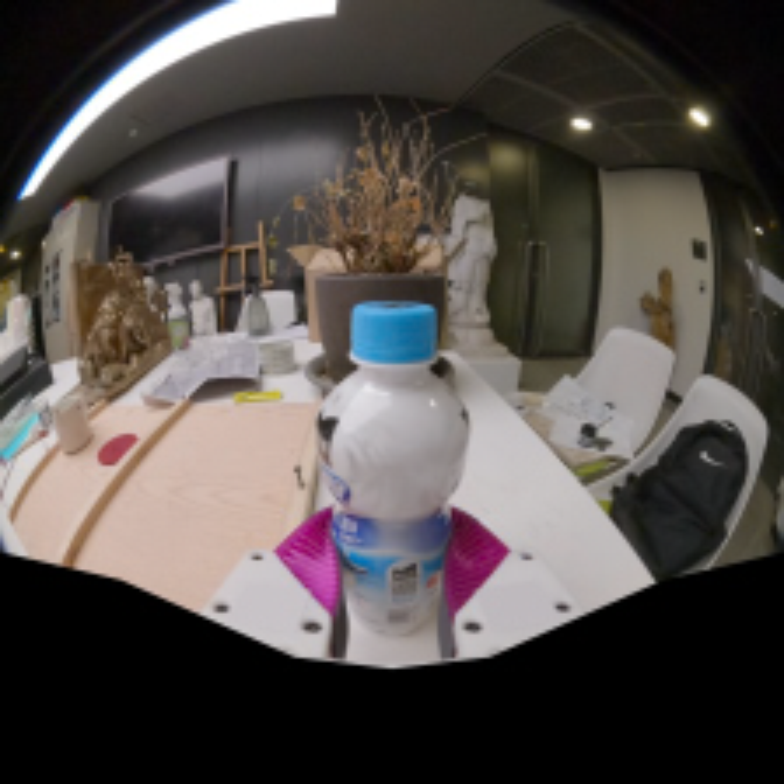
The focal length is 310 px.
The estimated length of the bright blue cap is 26 millimeters.
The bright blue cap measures 18 millimeters across.
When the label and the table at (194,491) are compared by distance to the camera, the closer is the label.
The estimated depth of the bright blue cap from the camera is 88 millimeters.
